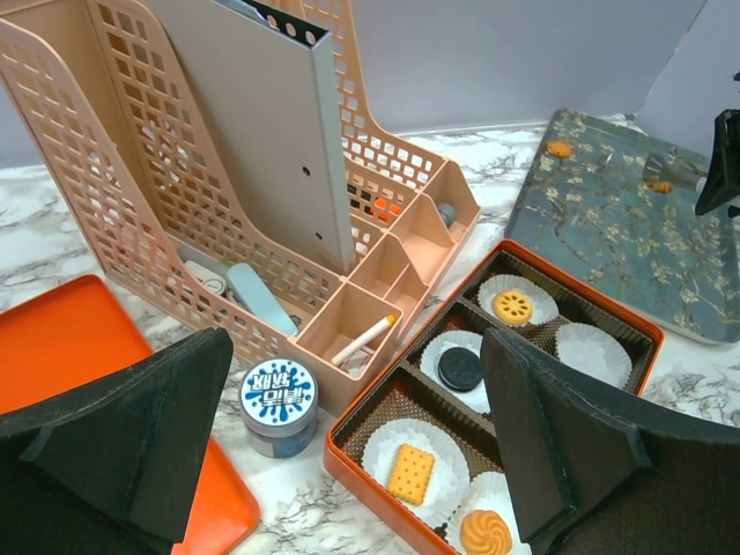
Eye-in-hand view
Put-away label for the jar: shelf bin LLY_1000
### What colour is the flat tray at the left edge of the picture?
The flat tray at the left edge is orange.

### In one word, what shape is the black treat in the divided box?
Round

### how far away is the orange cookie near x=661, y=185 from the camera in this shot
Round it. Tell me briefly.
It's about 74 cm away.

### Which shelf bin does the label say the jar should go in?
Shelf bin LLY_1000

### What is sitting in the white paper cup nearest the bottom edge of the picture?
It is a swirl-shaped cookie.

